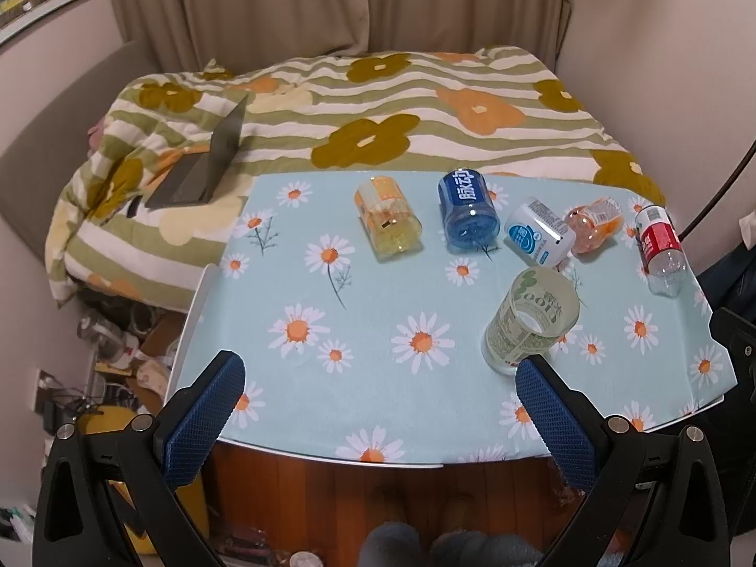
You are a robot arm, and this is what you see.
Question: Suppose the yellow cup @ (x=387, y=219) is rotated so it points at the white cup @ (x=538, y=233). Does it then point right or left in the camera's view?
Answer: right

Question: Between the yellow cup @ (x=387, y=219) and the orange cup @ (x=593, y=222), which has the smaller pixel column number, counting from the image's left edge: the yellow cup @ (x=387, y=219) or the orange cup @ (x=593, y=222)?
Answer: the yellow cup

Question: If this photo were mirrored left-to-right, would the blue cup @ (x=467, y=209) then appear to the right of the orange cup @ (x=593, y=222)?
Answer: yes

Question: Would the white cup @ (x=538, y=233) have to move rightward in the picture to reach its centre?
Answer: no

